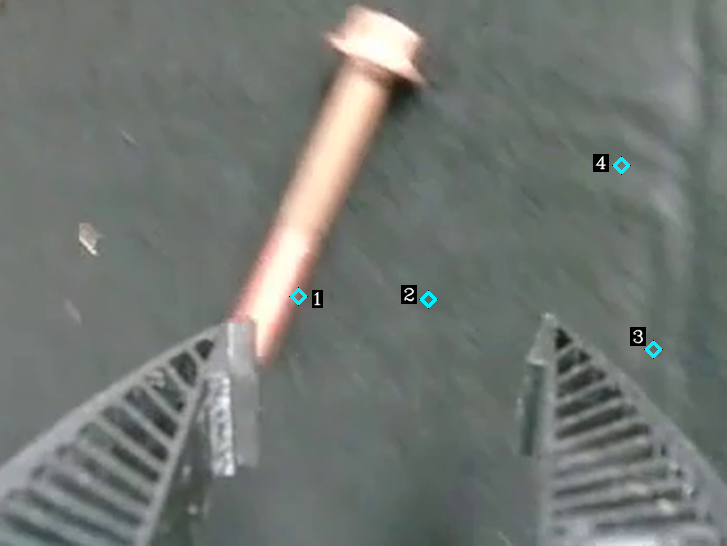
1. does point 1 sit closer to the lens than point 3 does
Nope
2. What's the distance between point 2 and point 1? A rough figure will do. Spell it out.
Three centimetres
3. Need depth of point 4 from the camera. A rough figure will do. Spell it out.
Seventeen centimetres
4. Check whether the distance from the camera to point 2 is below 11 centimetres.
Nope
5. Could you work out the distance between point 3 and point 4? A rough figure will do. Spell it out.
Three centimetres
